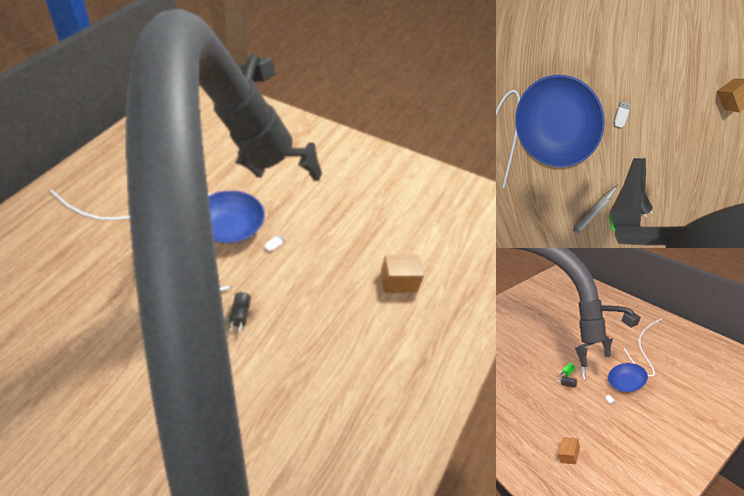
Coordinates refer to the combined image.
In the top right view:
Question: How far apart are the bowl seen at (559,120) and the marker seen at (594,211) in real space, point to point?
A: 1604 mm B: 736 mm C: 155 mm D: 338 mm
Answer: C

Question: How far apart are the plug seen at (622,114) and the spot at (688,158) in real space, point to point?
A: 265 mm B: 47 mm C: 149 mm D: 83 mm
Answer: C

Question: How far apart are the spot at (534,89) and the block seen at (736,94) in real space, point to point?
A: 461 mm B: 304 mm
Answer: B

